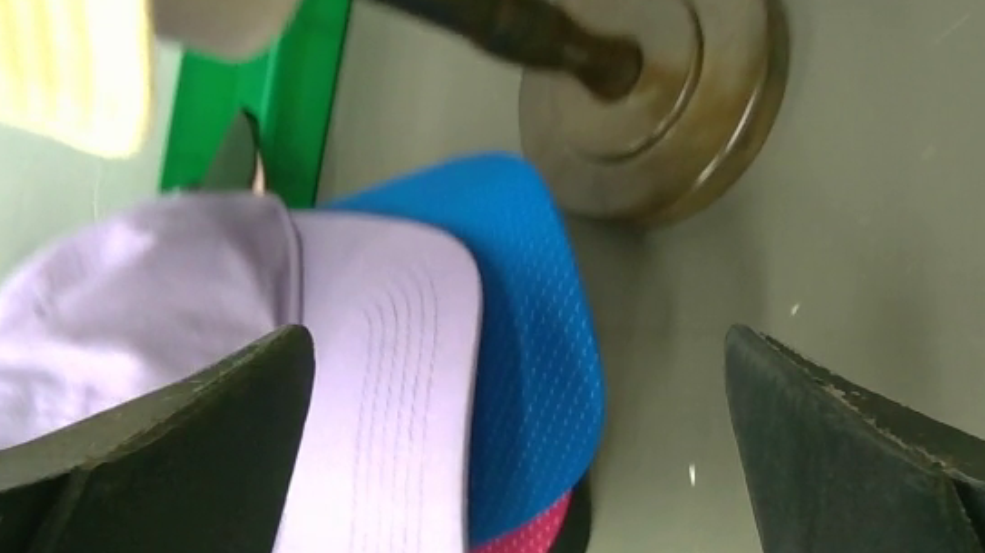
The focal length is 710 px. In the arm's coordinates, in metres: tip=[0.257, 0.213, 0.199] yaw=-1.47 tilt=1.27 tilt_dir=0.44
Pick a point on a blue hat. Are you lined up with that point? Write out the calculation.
Blue hat: at (537, 423)
Going straight down, the gripper lands at: (866, 378)
Error right in the picture ~ -0.072 m
Error up in the picture ~ -0.017 m
Picture right, in the arm's axes = (cos(yaw), sin(yaw)) = (cos(-1.47), sin(-1.47)) = (0.101, -0.995)
Picture up, in the arm's axes = (-sin(yaw), cos(yaw)) = (0.995, 0.101)
Move = error right * picture right + error up * picture up = -0.072 * (0.101, -0.995) + (-0.017) * (0.995, 0.101) = (-0.024, 0.070) m
New position = tip + move = (0.257, 0.213) + (-0.024, 0.070) = (0.233, 0.283) m
Length of the move = sqrt((-0.024)**2 + 0.070**2) = 0.074 m
Lined up (within 0.02 m)? 0.074 >= 0.02, so no
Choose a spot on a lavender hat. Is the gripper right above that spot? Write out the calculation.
Lavender hat: at (165, 287)
Going straight down, the gripper lands at: (866, 378)
Error right in the picture ~ -0.157 m
Error up in the picture ~ 0.029 m
Picture right, in the arm's axes = (cos(yaw), sin(yaw)) = (cos(-1.47), sin(-1.47)) = (0.101, -0.995)
Picture up, in the arm's axes = (-sin(yaw), cos(yaw)) = (0.995, 0.101)
Move = error right * picture right + error up * picture up = -0.157 * (0.101, -0.995) + 0.029 * (0.995, 0.101) = (0.013, 0.159) m
New position = tip + move = (0.257, 0.213) + (0.013, 0.159) = (0.270, 0.372) m
Length of the move = sqrt(0.013**2 + 0.159**2) = 0.160 m
Lined up (within 0.02 m)? 0.160 >= 0.02, so no
